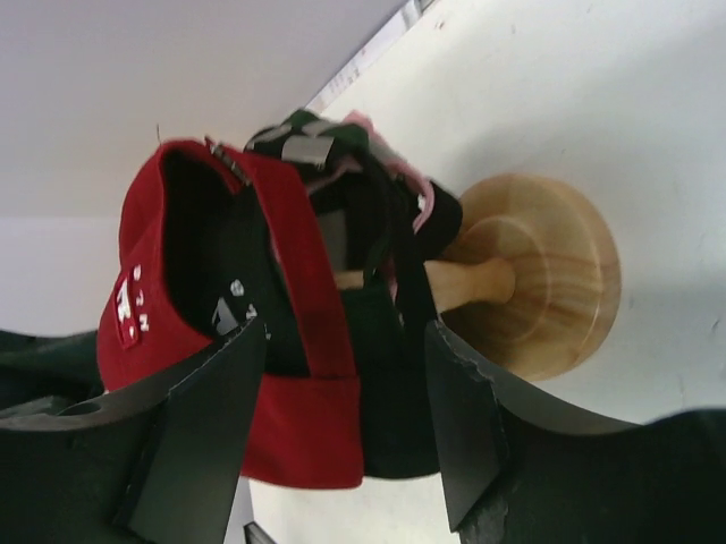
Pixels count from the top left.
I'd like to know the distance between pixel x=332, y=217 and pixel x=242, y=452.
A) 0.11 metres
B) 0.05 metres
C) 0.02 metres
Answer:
A
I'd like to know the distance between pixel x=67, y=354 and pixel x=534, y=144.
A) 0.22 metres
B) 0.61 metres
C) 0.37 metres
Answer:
C
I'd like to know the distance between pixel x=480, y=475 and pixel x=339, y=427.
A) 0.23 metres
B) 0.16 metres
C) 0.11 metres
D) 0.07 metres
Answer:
C
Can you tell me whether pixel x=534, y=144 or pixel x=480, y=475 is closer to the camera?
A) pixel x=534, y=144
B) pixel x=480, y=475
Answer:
B
